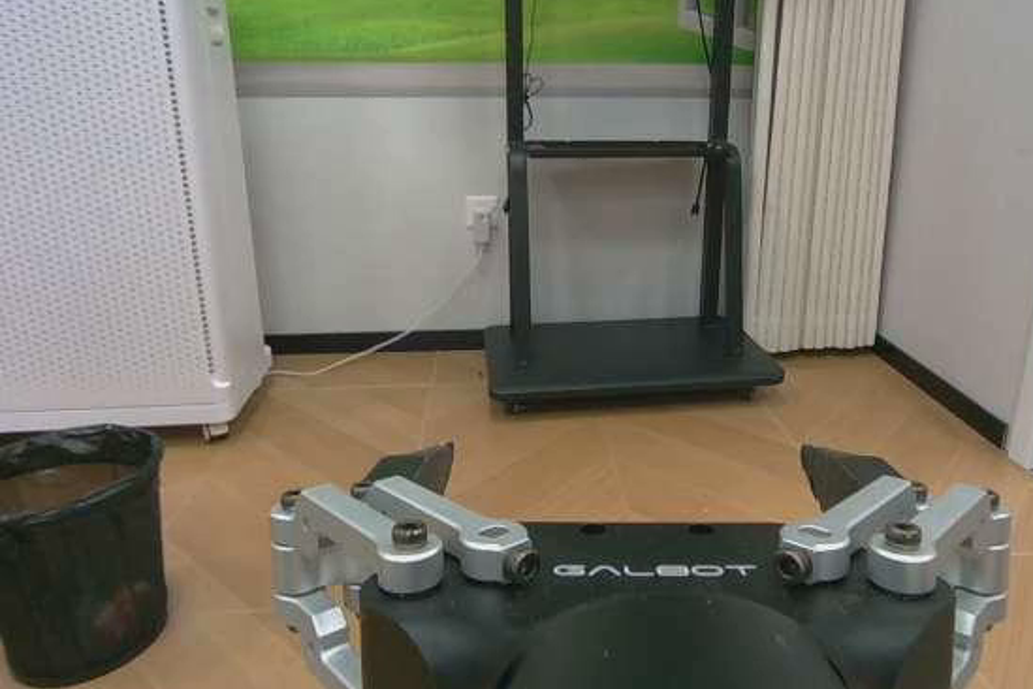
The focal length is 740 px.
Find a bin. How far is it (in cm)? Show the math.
Position in the image: (76, 546)
Edge pixels: (84, 430), (84, 682)
Span in the image = 682 - 430 = 252 px
True span ≈ 32.6 cm
Distance = focal length · true span / span in the image = 740 · 32.6 / 252 = 95.7 cm
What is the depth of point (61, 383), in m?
1.45
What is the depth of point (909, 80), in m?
1.88
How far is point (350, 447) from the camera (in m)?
1.55
